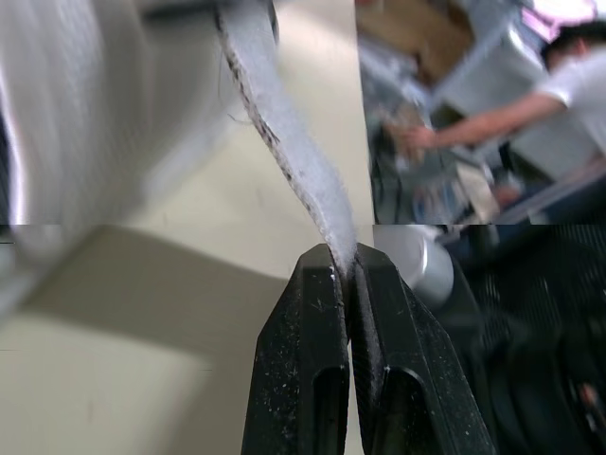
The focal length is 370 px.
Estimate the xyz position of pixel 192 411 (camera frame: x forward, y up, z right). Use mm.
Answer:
(86, -43, -26)

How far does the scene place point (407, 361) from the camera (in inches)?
2.31

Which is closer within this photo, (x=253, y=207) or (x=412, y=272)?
(x=253, y=207)

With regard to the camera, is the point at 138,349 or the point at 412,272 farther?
the point at 412,272

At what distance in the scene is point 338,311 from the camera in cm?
6.7

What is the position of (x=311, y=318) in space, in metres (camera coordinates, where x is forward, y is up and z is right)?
(0.066, -0.016, 0.001)

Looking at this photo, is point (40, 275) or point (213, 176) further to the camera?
point (213, 176)

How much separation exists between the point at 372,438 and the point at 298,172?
53mm

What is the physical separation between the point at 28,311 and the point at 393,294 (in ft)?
0.252

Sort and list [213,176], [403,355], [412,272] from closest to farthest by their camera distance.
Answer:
[403,355] → [213,176] → [412,272]

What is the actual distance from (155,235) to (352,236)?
56 millimetres

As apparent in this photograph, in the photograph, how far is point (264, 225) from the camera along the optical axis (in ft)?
0.412

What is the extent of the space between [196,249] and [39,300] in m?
0.039

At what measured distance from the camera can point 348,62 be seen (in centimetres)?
22.9

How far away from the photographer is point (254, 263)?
0.115 metres

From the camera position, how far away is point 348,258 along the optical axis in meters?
0.081

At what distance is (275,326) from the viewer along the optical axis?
6.8 centimetres

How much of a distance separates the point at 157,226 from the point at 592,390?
234 mm

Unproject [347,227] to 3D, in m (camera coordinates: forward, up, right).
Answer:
(0.084, 0.000, 0.009)

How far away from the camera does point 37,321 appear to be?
3.15 inches

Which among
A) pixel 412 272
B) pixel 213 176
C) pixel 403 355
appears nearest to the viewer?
pixel 403 355

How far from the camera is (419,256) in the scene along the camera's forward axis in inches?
13.13

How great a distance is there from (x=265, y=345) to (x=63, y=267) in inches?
2.14
